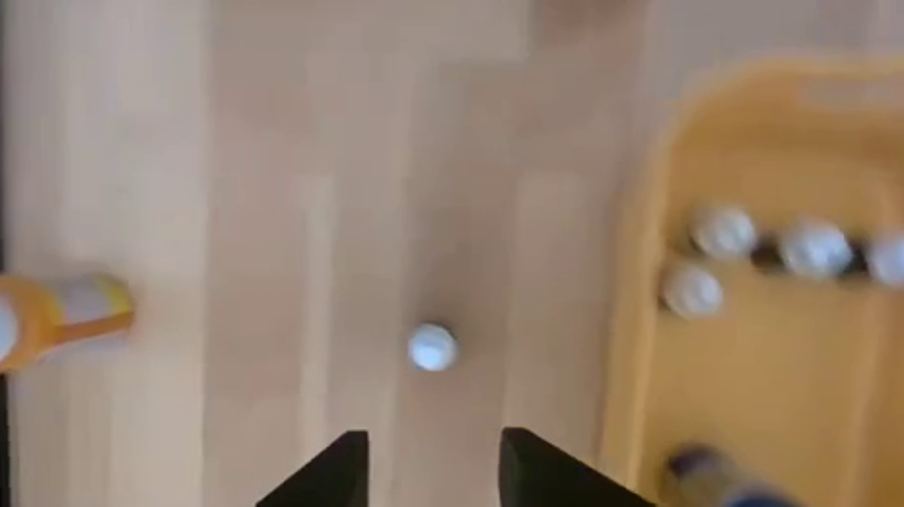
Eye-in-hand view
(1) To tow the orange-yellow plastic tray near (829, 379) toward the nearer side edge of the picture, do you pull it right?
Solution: yes
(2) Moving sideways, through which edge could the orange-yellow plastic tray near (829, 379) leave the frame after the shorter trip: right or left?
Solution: right
